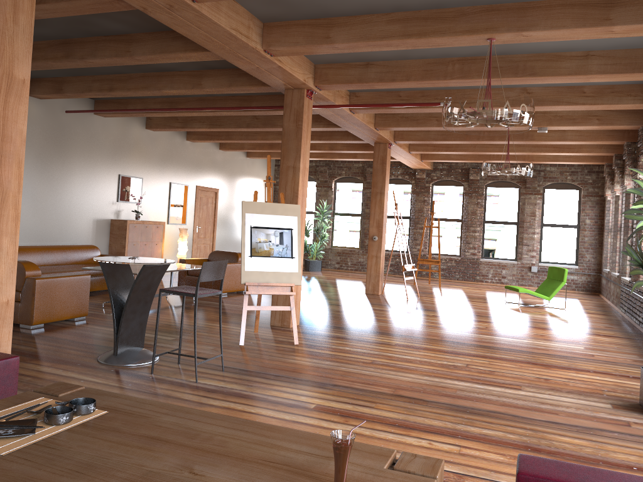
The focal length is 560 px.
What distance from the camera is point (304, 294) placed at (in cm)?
1059

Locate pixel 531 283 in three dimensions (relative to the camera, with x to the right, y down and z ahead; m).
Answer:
(5.56, 1.80, 14.73)

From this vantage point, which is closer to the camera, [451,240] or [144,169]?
[144,169]

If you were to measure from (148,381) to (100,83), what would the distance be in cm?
545

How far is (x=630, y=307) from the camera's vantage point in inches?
386

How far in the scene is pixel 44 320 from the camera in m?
6.25

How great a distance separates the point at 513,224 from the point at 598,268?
7.70 feet

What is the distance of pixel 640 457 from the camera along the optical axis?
351 cm

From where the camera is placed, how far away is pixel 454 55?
21.1 ft

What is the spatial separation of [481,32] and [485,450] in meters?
3.46

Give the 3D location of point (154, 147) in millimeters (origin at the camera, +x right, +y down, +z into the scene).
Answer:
(-3585, -1461, 11918)

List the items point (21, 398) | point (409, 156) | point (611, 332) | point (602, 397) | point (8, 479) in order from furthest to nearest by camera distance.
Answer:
point (409, 156) → point (611, 332) → point (602, 397) → point (21, 398) → point (8, 479)

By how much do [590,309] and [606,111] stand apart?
14.4ft

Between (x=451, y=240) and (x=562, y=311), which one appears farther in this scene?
(x=451, y=240)

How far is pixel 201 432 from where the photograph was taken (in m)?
2.05

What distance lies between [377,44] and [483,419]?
348 cm

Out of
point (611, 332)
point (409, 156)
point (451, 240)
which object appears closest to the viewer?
point (611, 332)

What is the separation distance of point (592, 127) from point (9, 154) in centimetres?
820

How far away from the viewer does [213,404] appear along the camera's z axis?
4.02 metres

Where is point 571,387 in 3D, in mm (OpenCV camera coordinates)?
(2281, 1571, 5070)

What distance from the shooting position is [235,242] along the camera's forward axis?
50.4 ft

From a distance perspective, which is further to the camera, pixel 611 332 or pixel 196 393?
pixel 611 332

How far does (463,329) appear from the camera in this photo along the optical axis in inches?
308
